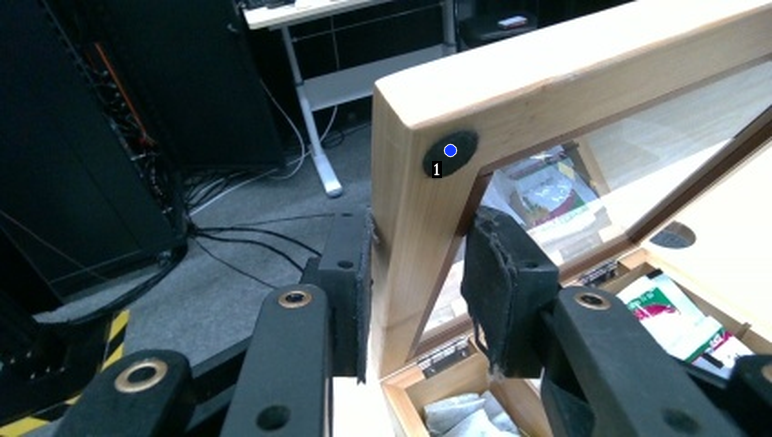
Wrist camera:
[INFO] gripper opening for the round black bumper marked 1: 0.013 metres
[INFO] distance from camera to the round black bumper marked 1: 0.077 metres
